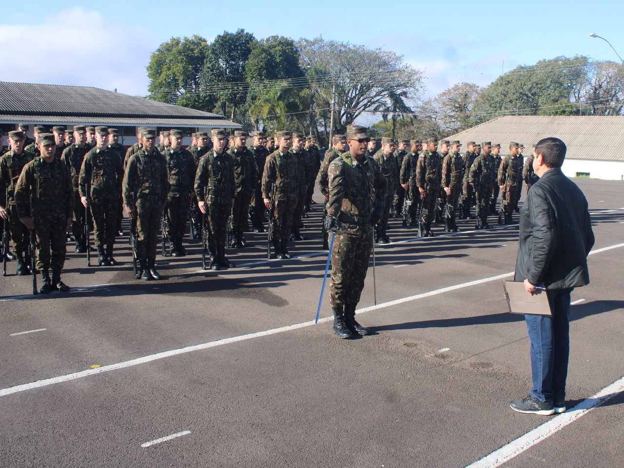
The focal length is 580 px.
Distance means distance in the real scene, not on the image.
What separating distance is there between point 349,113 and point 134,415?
55843mm

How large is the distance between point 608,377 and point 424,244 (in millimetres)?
7084

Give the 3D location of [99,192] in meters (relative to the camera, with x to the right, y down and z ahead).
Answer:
(-3.53, -0.68, 9.56)

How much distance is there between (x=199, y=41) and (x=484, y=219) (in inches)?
2167

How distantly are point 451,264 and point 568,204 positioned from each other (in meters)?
5.97

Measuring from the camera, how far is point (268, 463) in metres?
3.84

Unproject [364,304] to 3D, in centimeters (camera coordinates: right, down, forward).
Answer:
(70, 94, 761)

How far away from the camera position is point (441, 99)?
2518 inches

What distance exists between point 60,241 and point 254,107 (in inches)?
1314

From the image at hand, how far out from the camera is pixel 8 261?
32.3 feet

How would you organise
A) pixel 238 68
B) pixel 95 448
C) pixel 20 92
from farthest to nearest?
pixel 238 68
pixel 20 92
pixel 95 448

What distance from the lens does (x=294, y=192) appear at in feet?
35.1

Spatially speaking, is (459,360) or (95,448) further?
(459,360)

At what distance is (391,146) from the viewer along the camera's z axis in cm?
1230

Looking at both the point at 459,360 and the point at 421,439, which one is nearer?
the point at 421,439

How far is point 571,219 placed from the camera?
4.38 m

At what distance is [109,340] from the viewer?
6.11m

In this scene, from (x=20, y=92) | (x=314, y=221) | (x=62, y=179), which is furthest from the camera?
(x=20, y=92)

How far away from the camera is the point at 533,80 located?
6197 centimetres

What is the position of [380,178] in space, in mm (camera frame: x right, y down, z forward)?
(807, -653, 6738)

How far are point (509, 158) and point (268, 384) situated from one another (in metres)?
12.6

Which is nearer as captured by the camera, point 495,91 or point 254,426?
point 254,426

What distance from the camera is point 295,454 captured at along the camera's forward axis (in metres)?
3.95
